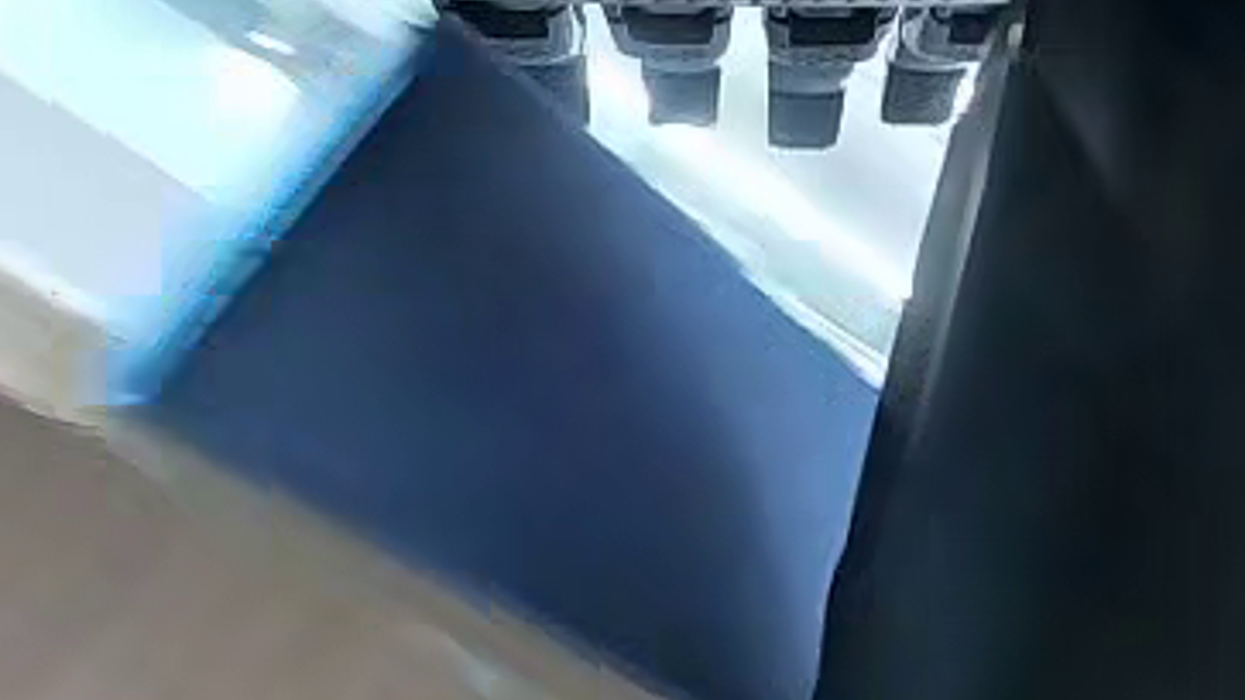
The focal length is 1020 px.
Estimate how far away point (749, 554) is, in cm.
9.2
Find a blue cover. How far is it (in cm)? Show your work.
Position in the image: (543, 382)
Opposite edges: (467, 594), (671, 205)
Span in pixels = √((671 − 467)² + (594 − 205)²) = 439 px
Physical span ≈ 4.0 cm
Distance from the camera = focal length × physical span / span in pixels = 1020 × 4.0 / 439 = 9.3 cm
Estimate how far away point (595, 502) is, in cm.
8.6
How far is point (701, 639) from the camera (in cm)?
8.6
